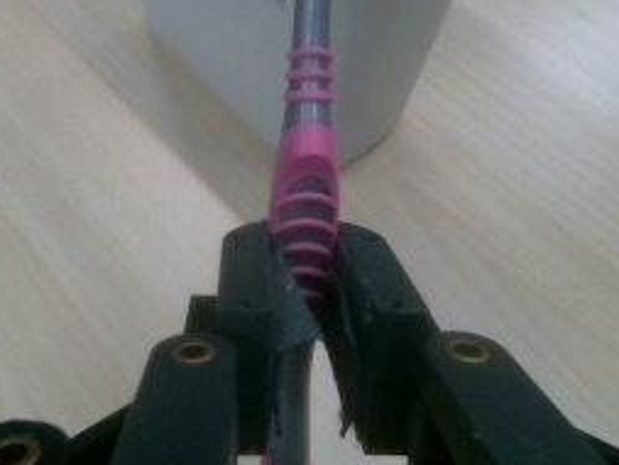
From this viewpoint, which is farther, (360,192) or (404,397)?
(360,192)

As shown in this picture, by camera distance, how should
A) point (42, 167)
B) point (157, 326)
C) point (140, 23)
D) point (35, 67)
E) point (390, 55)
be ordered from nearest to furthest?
1. point (390, 55)
2. point (157, 326)
3. point (42, 167)
4. point (35, 67)
5. point (140, 23)

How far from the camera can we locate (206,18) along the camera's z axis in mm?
215

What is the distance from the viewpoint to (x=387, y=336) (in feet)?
0.25

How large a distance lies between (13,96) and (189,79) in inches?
3.52

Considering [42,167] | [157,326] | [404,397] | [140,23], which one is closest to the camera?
[404,397]

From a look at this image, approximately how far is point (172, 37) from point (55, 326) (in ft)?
0.48

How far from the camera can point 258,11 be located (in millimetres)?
183

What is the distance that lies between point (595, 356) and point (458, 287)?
2.31 inches

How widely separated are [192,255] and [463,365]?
173 mm

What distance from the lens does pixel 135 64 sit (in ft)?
0.88

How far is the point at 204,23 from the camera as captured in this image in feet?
0.72

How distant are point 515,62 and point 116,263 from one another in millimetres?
230

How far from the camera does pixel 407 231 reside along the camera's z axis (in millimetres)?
244

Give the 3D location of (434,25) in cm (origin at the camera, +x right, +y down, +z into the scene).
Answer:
(4.5, -7.6, 20.0)

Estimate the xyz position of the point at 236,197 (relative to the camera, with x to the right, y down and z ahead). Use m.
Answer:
(-0.034, -0.016, 0.242)

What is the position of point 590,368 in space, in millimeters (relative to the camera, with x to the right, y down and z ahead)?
(111, 54, 226)

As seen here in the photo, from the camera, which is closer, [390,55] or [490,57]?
[390,55]

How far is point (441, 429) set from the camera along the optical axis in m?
0.07

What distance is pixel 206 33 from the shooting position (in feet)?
0.73

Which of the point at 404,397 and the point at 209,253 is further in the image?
the point at 209,253

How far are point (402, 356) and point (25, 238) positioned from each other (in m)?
0.20

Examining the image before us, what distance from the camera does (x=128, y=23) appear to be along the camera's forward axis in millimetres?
281
